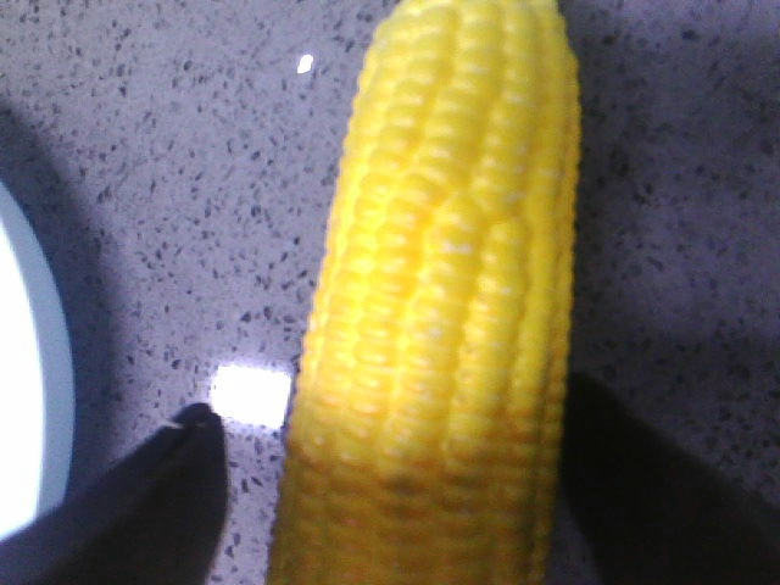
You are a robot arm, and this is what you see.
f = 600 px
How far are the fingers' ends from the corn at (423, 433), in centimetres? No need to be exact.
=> 3 cm.
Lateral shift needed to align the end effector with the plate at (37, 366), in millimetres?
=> Left: 84 mm.
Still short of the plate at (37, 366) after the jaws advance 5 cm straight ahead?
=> No.
